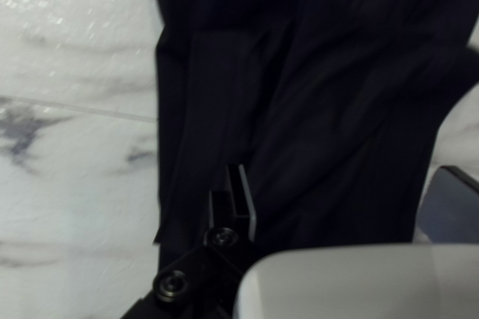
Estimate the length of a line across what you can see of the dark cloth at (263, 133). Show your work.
True size ≈ 18.6 cm
Opposite edges: (158, 133), (436, 133)
Size in the image = 436 - 158 = 278 px
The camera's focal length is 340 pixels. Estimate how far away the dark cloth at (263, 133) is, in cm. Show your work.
Depth = focal length · true size / size in the image = 340 · 18.6 / 278 = 22.7 cm
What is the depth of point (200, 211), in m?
0.24
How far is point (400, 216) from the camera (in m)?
0.24
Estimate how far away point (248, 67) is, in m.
0.20
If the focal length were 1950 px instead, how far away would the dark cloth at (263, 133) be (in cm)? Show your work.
Depth = focal length · true size / size in the image = 1950 · 18.6 / 278 = 130.5 cm
